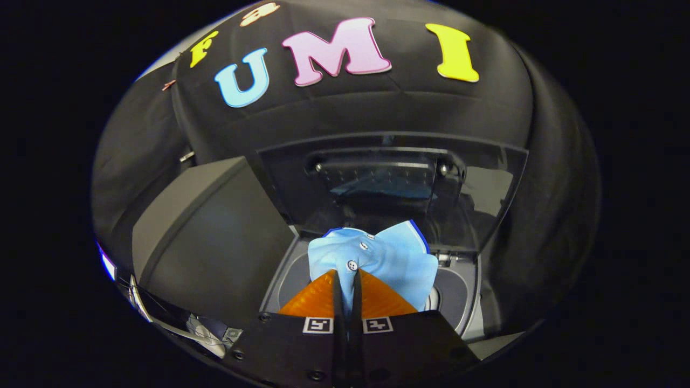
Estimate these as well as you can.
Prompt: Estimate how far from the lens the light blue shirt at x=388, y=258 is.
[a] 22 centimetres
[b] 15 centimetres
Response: b

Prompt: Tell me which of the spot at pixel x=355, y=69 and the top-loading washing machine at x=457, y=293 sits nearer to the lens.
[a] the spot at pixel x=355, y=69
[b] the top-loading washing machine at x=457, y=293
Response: b

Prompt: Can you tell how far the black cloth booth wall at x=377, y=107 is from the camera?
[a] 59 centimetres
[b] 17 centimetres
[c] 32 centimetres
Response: a

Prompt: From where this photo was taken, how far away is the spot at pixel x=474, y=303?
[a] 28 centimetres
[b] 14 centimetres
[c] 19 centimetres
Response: c

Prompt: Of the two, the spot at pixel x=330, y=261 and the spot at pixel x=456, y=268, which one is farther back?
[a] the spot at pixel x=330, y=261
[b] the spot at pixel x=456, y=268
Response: b

